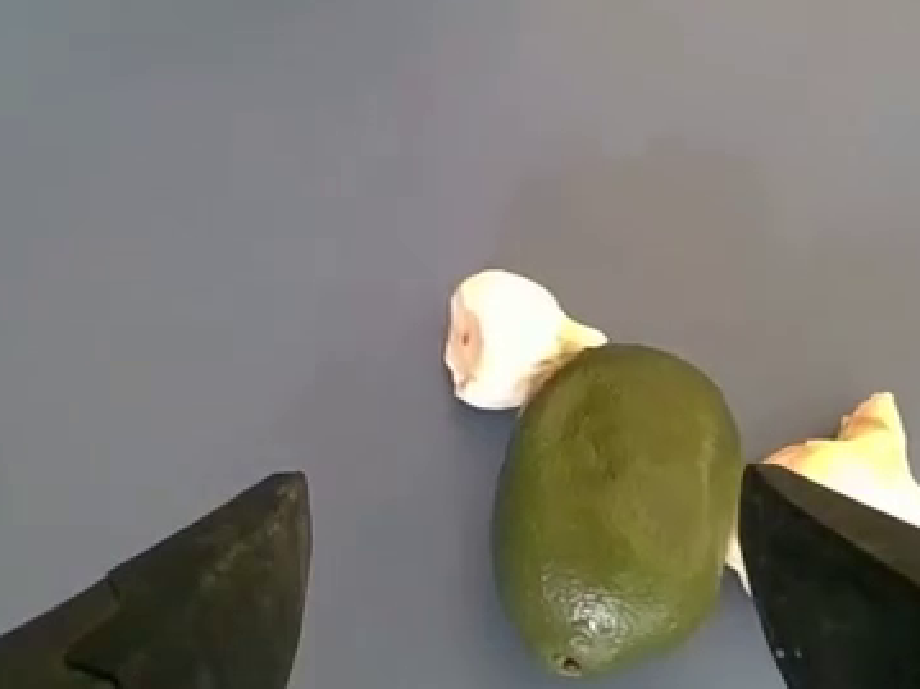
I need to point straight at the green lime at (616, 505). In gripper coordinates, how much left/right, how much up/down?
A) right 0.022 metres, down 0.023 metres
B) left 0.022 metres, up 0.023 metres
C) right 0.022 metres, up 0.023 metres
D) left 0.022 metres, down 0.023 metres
A
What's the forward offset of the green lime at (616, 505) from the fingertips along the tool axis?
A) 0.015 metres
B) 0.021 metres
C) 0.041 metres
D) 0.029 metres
C
